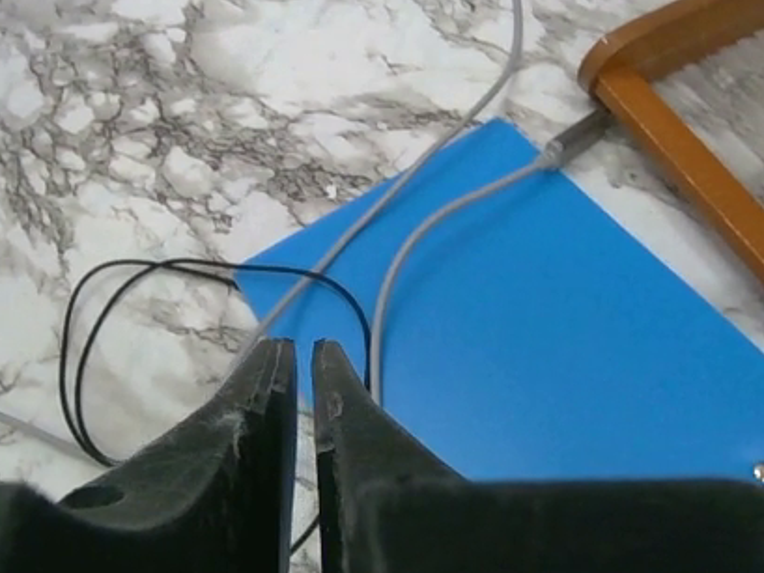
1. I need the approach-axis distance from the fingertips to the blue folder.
8.5 centimeters
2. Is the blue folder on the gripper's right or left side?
Right
